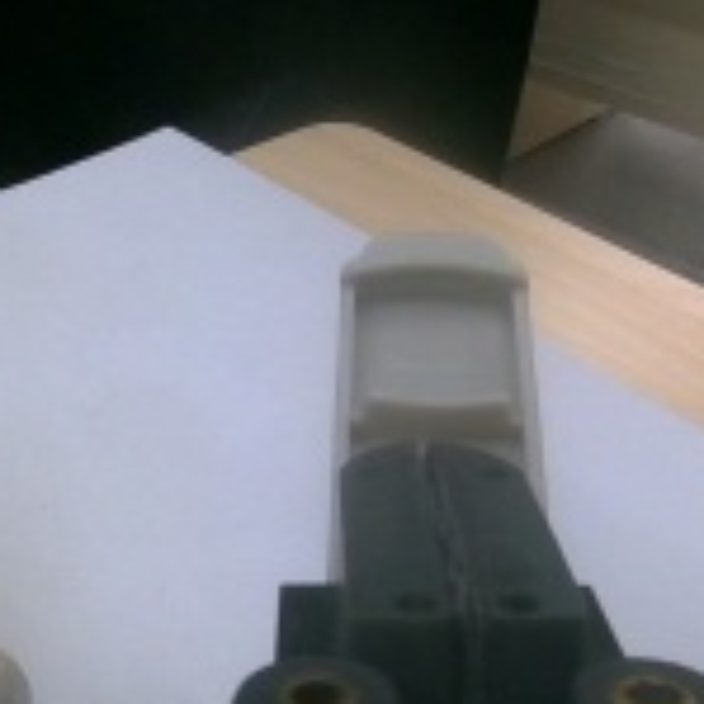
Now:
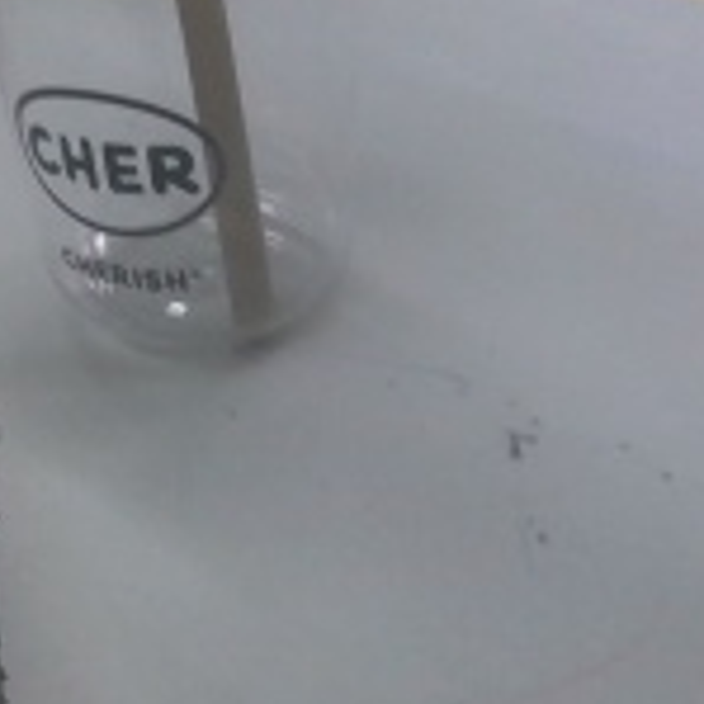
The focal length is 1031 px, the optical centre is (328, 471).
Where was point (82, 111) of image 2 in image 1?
out of view
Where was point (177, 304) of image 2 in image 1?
out of view
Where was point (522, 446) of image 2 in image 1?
out of view
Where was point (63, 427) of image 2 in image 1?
out of view
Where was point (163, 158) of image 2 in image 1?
out of view
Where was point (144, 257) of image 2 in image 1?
out of view
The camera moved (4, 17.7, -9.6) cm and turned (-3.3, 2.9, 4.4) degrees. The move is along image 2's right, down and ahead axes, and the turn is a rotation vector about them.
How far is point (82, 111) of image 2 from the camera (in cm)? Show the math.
Match in image 1: out of view, so can't triangulate
Depth by eye: about 18.2 cm
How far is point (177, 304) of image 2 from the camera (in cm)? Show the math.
Match in image 1: out of view, so can't triangulate
Depth by eye: about 21.1 cm
